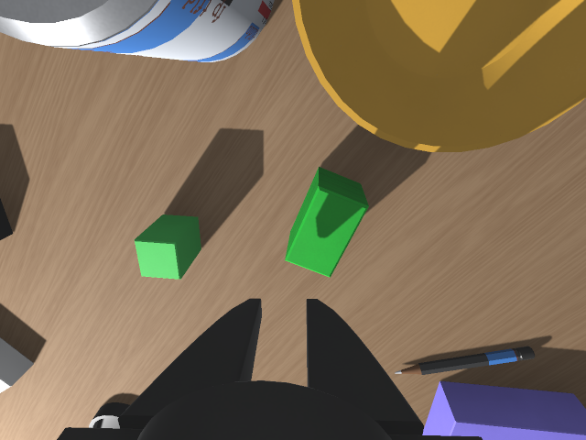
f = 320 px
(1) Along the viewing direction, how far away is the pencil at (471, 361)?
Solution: The range from the camera to the pencil at (471, 361) is 9.1 inches.
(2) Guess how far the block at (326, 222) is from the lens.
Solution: In camera coordinates, the block at (326, 222) has a depth of 6.3 inches.
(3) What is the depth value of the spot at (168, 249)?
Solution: The estimated depth of the spot at (168, 249) from the camera is 7.0 inches.
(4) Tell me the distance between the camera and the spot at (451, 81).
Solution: The spot at (451, 81) is at a depth of 6.2 inches.
